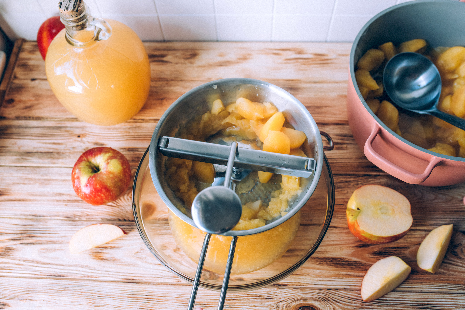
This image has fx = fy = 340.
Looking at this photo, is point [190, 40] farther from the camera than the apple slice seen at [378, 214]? Yes.
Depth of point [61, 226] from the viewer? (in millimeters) About 443 millimeters.
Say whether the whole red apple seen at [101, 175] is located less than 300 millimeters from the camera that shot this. No.
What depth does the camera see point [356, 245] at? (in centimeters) About 42.3 centimeters.
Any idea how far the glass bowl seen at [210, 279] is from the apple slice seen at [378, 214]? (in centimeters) About 21.1 centimeters.
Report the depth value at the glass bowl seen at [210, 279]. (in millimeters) About 379 millimeters.
